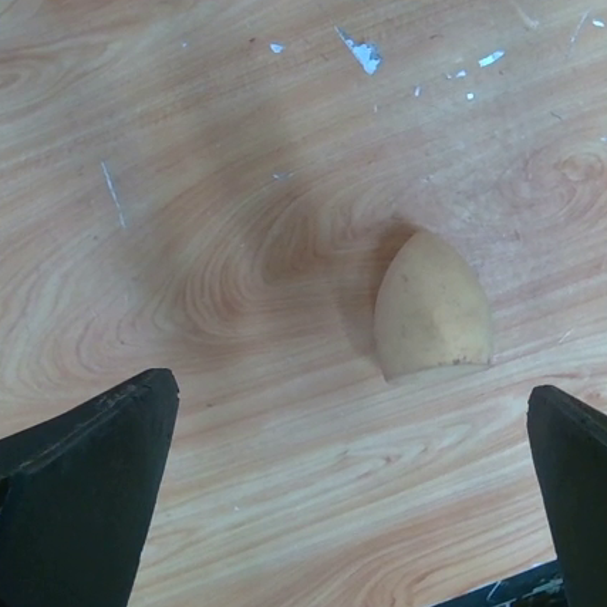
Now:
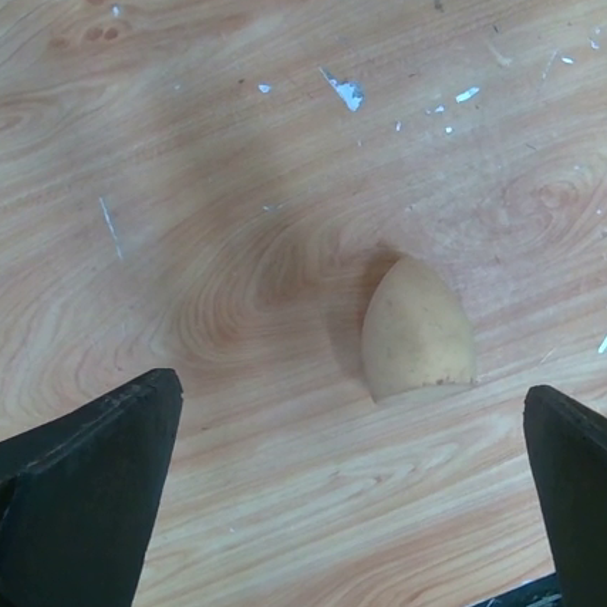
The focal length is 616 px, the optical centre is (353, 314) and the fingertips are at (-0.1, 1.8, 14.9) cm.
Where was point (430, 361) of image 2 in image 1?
[446, 340]
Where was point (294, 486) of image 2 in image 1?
[302, 466]
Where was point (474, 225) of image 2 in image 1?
[494, 198]
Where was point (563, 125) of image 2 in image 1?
[591, 93]
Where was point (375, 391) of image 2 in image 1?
[388, 370]
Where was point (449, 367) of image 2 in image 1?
[466, 347]
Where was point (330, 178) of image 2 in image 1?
[344, 146]
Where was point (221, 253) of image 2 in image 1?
[228, 224]
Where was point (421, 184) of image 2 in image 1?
[440, 153]
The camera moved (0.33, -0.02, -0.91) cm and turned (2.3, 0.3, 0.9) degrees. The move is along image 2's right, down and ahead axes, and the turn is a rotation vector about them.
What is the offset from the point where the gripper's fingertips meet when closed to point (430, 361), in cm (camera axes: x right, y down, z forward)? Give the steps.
Match in image 1: (446, 340)
Lens distortion: small
Without the rotation = (446, 340) rotated by (-2.3, -0.3, -0.9) degrees = (444, 363)
Parallax in x = 444 - 430 = 14 px
Pixels from centre = 444 - 353 = 91 px
Depth = (focal length * move right - pixels from centre * move ahead) / parallax = (616 * 0.33 - 91 * (-0.91)) / 14 = (203.28 - (-82.81)) / 14 = 286.09 / 14 = 20.4 cm
Right of the camera = (x - centre x) * depth / focal length = (430 - 353) * 20.4 / 616 = 2.5 cm
Down from the camera = (y - centre y) * depth / focal length = (361 - 314) * 20.4 / 616 = 1.6 cm
From the fingertips = (right, down, depth) - fingertips = (2.5, 1.6, 20.4) - (-0.1, 1.8, 14.9) = (2.6, -0.2, 5.5) cm
Between the fingers? no
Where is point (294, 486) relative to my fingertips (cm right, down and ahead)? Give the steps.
Match in image 1: (302, 466)
Lens distortion: small
Without the rotation = (302, 466) rotated by (-2.3, -0.3, -0.9) degrees = (301, 493)
Parallax in x = 301 - 294 = 7 px, too small to triangulate
Depth by eye ~ 24.8 cm
Right of the camera = (x - centre x) * depth / focal length = (294 - 353) * 24.8 / 616 = -2.4 cm
Down from the camera = (y - centre y) * depth / focal length = (486 - 314) * 24.8 / 616 = 6.9 cm
From the fingertips = (right, down, depth) - fingertips = (-2.4, 6.9, 24.8) - (-0.1, 1.8, 14.9) = (-2.3, 5.1, 9.9) cm
Between the fingers? no
